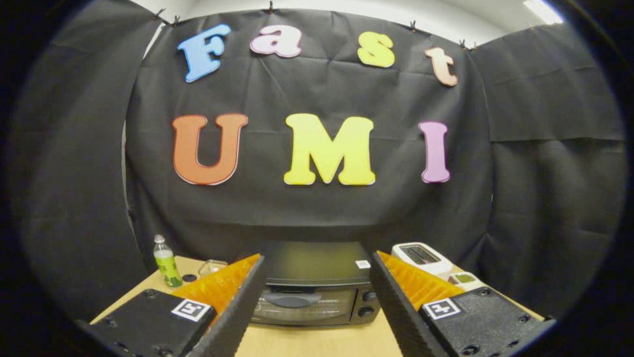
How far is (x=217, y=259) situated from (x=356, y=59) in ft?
3.740

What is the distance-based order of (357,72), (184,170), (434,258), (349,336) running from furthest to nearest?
1. (357,72)
2. (184,170)
3. (434,258)
4. (349,336)

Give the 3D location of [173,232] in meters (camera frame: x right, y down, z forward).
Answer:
(-0.565, 0.244, 0.681)

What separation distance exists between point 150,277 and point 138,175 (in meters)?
0.470

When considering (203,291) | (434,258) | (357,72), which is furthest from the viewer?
(357,72)

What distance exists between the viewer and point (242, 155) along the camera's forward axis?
74.6 cm

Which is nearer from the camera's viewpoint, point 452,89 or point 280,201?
point 280,201

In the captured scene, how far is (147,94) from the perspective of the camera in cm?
65.1

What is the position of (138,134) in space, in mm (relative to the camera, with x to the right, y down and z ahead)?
(-746, -211, 641)

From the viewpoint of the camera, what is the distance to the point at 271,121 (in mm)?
779

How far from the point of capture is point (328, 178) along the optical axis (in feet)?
2.557

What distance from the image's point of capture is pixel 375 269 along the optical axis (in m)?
0.129

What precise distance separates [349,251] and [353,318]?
0.197 m

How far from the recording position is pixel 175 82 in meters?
0.708

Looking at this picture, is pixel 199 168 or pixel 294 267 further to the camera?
pixel 199 168

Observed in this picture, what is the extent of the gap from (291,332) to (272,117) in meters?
0.805

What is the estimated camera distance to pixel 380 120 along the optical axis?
836 mm

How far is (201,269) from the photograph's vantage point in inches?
21.76

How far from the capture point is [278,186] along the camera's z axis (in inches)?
29.57

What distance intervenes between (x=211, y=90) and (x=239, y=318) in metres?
0.926

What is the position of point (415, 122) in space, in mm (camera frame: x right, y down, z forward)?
(435, -284, 842)

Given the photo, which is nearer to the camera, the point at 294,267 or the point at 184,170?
the point at 294,267

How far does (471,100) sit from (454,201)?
664 mm
